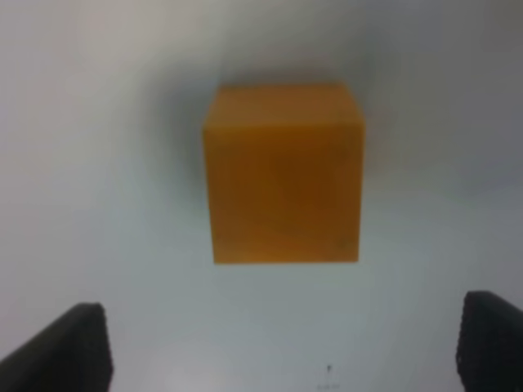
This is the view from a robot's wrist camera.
Input: Are my fingertips within 0.6 in of the orange block at pixel (282,175)?
Output: No.
